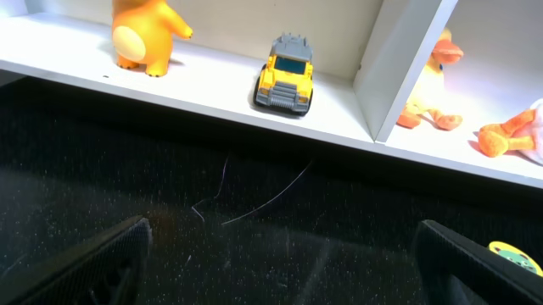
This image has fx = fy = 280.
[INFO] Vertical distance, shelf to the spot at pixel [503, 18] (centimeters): 12.6
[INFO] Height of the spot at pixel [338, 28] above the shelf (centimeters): 6.8
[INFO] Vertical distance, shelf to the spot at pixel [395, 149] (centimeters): 0.0
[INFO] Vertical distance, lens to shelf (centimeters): 13.7
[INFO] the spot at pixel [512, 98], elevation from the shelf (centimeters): 3.1
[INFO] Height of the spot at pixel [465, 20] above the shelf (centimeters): 11.6
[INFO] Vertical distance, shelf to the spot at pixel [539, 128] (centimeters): 4.2
